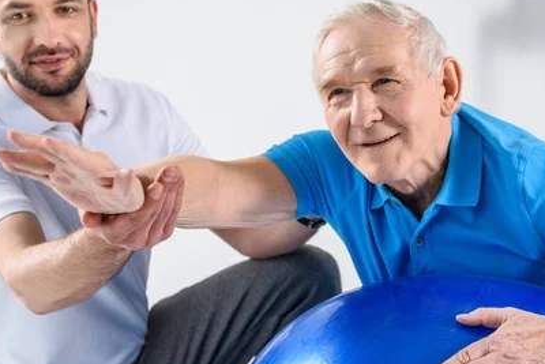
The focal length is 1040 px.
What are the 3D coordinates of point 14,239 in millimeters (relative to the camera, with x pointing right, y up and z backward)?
(-455, -101, -1856)

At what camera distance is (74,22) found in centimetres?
214

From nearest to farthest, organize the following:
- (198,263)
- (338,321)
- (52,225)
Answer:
(338,321) → (52,225) → (198,263)

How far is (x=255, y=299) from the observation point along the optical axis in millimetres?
2216

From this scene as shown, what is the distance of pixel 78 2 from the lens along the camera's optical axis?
215cm

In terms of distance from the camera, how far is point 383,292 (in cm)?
161

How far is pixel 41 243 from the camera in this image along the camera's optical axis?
183 centimetres

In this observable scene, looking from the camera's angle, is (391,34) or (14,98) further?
(14,98)

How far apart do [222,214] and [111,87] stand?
58 cm

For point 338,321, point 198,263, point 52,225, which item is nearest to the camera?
point 338,321

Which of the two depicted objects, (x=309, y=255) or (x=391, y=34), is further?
(x=309, y=255)

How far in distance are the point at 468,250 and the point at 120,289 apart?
0.77 metres

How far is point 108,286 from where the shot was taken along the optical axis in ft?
7.02

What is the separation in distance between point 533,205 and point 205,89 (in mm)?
2112

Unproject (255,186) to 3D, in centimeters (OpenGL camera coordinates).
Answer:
(-3, -1, -186)

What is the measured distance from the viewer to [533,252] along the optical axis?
172 cm

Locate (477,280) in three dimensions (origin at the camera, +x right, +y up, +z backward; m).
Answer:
(0.32, -0.15, -1.61)

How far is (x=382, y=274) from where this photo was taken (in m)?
1.91

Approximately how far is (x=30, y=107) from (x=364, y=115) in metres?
0.78

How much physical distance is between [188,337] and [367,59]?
2.64 feet

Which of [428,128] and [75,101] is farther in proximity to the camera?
[75,101]

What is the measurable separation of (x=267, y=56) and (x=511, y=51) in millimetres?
1107

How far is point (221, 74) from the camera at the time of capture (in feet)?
12.0
